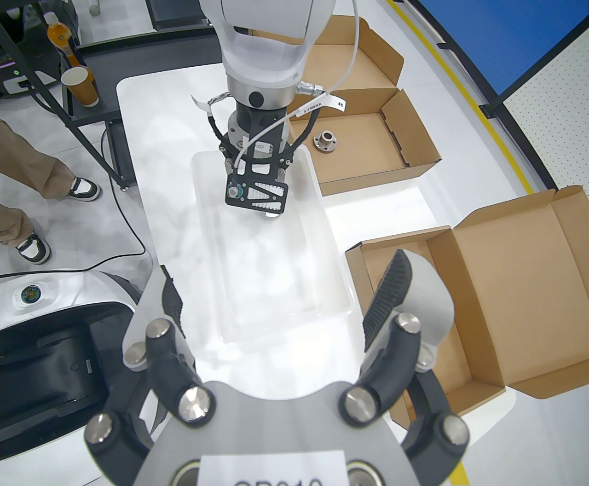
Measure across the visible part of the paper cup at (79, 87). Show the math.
Real span ≈ 11.3 cm
Edge pixels: (71, 68), (87, 106)
Span in pixels = √((87 - 71)² + (106 - 68)²) = 41 px
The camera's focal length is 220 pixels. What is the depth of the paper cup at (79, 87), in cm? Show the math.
Distance from the camera = focal length × real span / span in pixels = 220 × 11.3 / 41 = 60.6 cm
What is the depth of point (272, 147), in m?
0.24
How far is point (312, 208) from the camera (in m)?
0.40
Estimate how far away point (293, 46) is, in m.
0.19
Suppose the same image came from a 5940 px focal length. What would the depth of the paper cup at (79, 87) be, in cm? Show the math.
Distance from the camera = focal length × real span / span in pixels = 5940 × 11.3 / 41 = 1637.1 cm
